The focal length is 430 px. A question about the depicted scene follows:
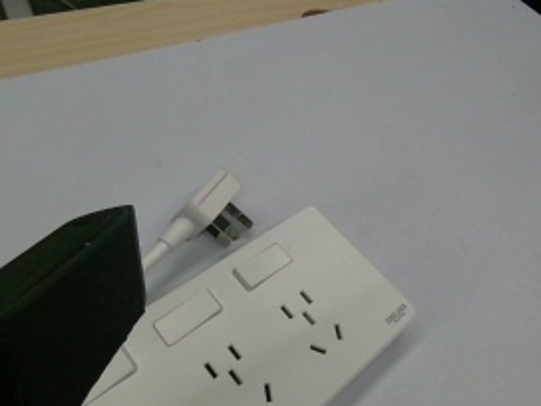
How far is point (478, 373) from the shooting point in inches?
8.58

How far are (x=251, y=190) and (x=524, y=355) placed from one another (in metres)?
0.189

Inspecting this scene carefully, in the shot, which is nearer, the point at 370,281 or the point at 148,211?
the point at 370,281

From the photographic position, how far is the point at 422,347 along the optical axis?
224 millimetres

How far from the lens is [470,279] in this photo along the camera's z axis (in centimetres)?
25.2

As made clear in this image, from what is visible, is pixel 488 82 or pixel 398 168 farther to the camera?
pixel 488 82

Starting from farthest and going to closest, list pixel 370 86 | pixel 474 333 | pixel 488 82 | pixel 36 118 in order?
pixel 488 82 > pixel 370 86 > pixel 36 118 > pixel 474 333

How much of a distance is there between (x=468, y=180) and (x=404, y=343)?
0.142 m

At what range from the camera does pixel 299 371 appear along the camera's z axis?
191mm

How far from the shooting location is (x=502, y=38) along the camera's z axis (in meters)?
0.431

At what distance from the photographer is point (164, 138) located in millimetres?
300

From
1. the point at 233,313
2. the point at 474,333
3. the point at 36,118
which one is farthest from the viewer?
the point at 36,118

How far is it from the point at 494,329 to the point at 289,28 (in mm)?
299

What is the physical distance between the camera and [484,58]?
0.404 meters

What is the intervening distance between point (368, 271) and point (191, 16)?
33.1cm

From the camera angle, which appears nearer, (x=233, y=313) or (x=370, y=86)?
(x=233, y=313)

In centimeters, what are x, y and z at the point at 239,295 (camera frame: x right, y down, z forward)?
(-1.4, 4.5, 21.1)

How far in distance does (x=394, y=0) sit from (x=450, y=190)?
251mm

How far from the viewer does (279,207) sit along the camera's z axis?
273mm

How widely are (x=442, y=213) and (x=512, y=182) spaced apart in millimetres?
75

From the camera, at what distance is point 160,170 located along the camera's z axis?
0.284m

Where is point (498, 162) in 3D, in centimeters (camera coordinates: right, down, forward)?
(17.7, -3.2, 31.9)

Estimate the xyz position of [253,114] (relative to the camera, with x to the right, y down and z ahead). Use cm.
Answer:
(-1.1, -6.4, 32.2)
